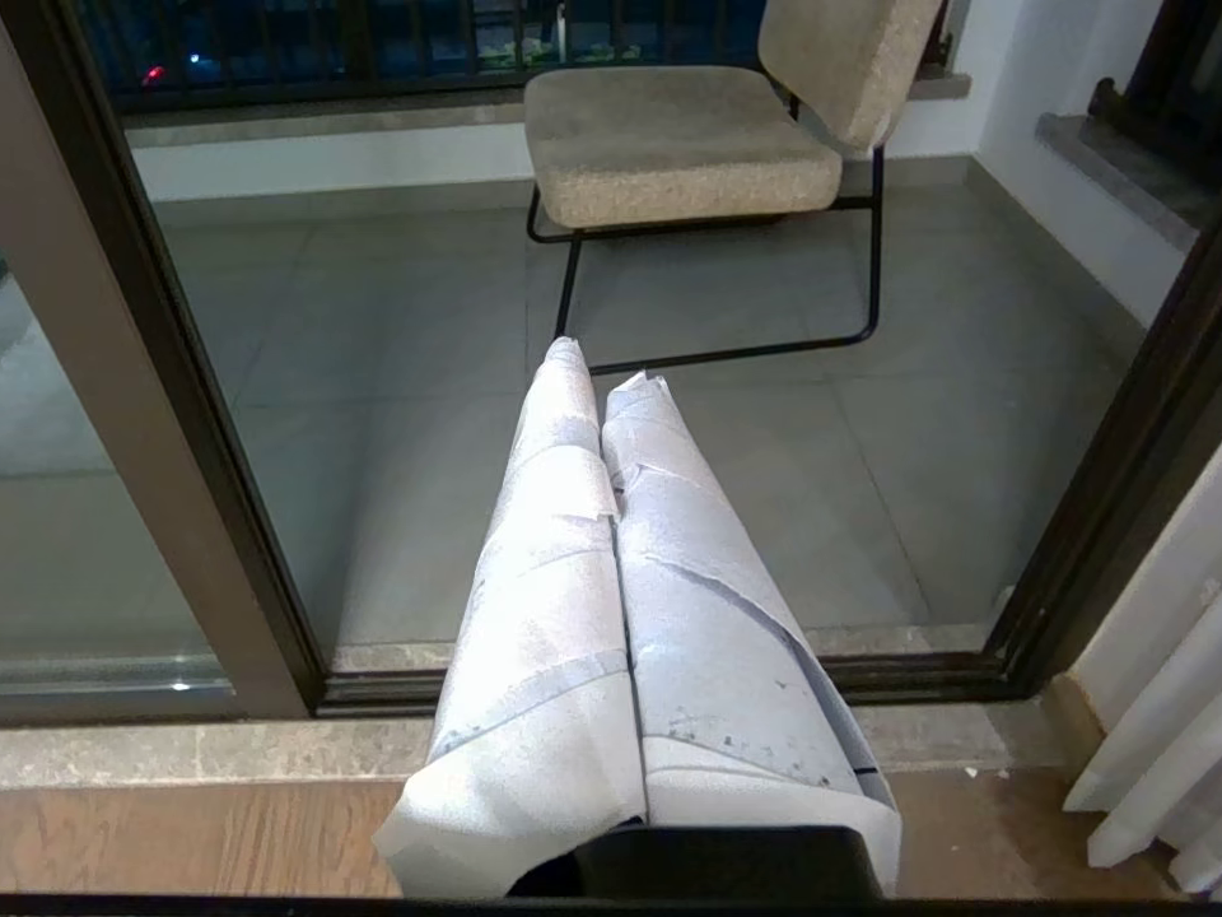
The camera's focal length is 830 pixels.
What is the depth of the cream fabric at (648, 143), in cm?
155.0
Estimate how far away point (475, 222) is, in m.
2.140
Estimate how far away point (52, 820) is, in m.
1.023
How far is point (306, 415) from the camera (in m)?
1.641
